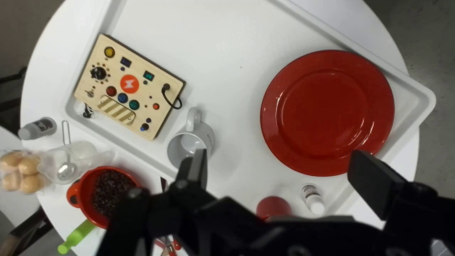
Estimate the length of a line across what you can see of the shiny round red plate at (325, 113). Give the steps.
Real span ≈ 26.2 cm
Edge pixels: (268, 147), (384, 76)
Span in pixels = √((384 − 268)² + (147 − 76)²) = 136 px
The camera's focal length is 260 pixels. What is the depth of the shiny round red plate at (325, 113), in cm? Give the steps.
Distance from the camera = focal length × real span / span in pixels = 260 × 26.2 / 136 = 50.1 cm
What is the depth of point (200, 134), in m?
0.513
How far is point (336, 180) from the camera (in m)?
0.582
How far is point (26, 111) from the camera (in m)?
0.640
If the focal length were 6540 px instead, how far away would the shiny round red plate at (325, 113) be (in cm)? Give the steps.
Distance from the camera = focal length × real span / span in pixels = 6540 × 26.2 / 136 = 1259.9 cm
